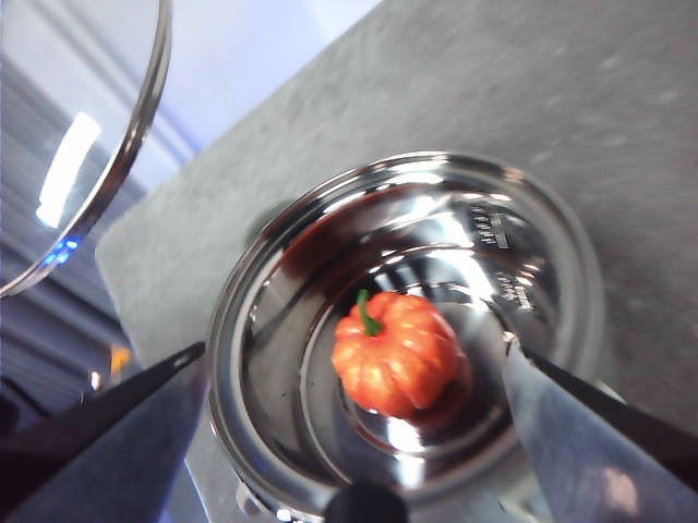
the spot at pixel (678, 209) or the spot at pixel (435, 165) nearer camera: The spot at pixel (435, 165)
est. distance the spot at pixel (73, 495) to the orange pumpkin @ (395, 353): 23.5cm
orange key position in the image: No orange key in view
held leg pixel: Not in this picture
